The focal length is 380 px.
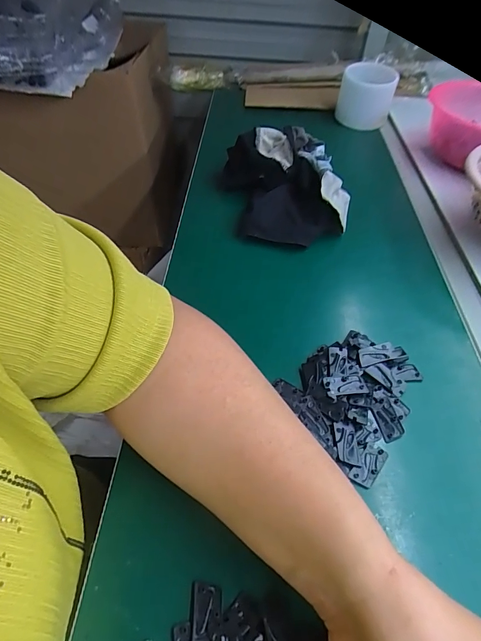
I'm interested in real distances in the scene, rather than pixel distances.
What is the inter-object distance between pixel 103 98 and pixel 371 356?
68.5 cm

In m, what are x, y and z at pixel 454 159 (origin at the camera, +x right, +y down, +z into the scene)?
(0.285, -0.214, 0.499)

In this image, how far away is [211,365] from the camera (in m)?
0.236

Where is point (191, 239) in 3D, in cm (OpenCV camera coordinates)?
(-6.3, -10.2, 47.5)

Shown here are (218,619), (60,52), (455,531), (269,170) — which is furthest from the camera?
(60,52)

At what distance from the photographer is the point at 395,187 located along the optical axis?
20.98 inches

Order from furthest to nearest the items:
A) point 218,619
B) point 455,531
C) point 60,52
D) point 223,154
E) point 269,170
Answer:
point 60,52 > point 223,154 > point 269,170 > point 455,531 > point 218,619

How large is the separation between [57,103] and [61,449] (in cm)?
69.4

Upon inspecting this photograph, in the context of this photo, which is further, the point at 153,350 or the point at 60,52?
the point at 60,52

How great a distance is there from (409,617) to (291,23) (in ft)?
3.341

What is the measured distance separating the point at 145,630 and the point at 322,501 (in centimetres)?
13.2

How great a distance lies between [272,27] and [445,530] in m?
0.984

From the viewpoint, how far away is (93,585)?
227mm

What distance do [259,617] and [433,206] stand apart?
19.05 inches

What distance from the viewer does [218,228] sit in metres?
0.456

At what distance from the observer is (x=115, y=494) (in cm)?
25.2

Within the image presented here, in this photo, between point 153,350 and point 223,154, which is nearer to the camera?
point 153,350

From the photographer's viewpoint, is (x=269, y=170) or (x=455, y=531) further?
(x=269, y=170)

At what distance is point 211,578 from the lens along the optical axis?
0.750 ft

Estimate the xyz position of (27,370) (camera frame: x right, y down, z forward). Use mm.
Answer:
(-107, 25, 189)

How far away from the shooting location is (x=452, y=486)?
0.268m

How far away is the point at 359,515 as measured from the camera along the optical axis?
0.182 metres

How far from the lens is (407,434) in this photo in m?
0.292
